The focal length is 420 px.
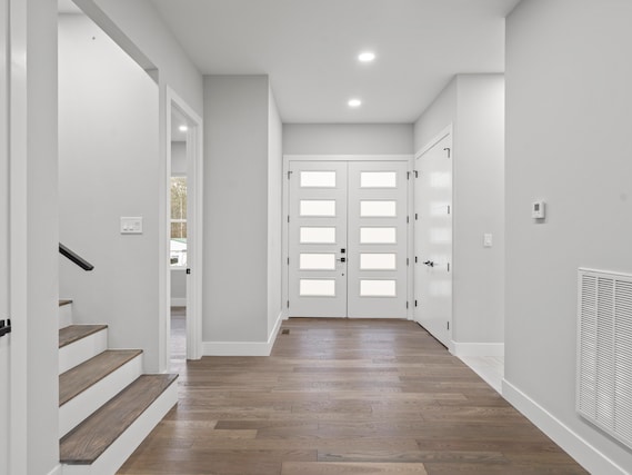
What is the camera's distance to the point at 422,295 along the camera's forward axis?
540cm

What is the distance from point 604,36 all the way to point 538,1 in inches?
32.0

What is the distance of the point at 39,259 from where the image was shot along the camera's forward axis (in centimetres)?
170

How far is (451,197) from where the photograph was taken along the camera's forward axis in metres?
4.21

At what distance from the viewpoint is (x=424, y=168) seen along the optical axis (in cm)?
530

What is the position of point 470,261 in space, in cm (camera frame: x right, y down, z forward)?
(153, 24, 410)

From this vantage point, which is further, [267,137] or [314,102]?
[314,102]

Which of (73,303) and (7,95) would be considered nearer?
(7,95)

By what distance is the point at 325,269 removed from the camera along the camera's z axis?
5945mm

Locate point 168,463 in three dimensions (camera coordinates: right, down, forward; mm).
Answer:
(-767, 1170, 2159)

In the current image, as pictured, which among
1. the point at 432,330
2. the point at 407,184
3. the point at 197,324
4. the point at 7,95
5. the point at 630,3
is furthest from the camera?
the point at 407,184

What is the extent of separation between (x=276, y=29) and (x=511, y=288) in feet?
8.59

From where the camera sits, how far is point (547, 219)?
2479mm

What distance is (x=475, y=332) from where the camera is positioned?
4.12 metres

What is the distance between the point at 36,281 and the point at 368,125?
495 cm

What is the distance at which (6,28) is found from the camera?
146cm

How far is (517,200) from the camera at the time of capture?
2.84m

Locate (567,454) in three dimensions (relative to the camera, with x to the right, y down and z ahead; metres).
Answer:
(1.35, 1.16, 2.22)

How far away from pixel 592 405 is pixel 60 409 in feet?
8.57

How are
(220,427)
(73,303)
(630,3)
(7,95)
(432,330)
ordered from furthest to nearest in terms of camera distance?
1. (432,330)
2. (73,303)
3. (220,427)
4. (630,3)
5. (7,95)

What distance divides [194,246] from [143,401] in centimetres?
165

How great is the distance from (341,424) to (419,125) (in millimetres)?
4179
